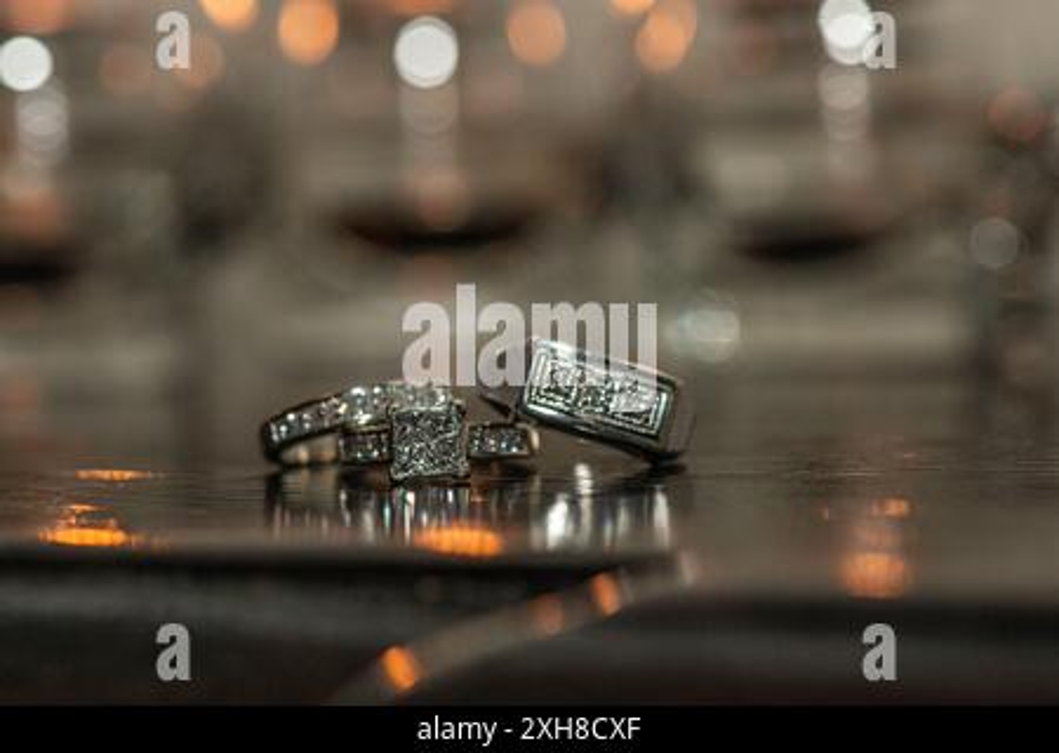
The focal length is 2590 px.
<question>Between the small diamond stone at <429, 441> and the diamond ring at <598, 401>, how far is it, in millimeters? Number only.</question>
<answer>21</answer>
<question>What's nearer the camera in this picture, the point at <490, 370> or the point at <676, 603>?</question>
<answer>point at <676, 603></answer>
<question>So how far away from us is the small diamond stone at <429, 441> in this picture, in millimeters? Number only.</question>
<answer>260</answer>
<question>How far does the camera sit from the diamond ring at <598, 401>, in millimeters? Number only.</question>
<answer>271</answer>
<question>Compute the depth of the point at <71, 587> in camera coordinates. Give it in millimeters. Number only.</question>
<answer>220</answer>
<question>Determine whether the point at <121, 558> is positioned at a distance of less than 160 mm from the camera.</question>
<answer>No.</answer>
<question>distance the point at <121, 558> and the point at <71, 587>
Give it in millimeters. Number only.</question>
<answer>5</answer>
